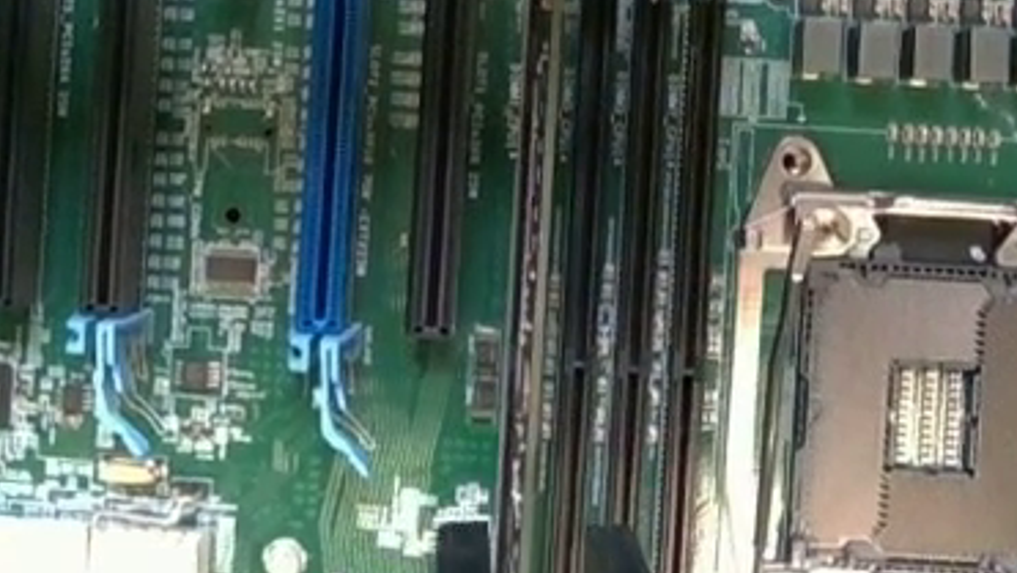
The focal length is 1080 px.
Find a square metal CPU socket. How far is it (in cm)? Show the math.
Pixel: (933, 368)
Opposite edges: (923, 568), (938, 269)
Span in the image = sqrt((938 - 923)^2 + (568 - 269)^2) = 299 px
Physical span: about 5.7 cm
Depth = focal length * physical span / span in the image = 1080 * 5.7 / 299 = 20.6 cm
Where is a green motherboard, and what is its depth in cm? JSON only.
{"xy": [938, 75], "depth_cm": 20.2}
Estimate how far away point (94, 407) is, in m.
0.211
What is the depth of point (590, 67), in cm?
20.7
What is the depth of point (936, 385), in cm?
20.5
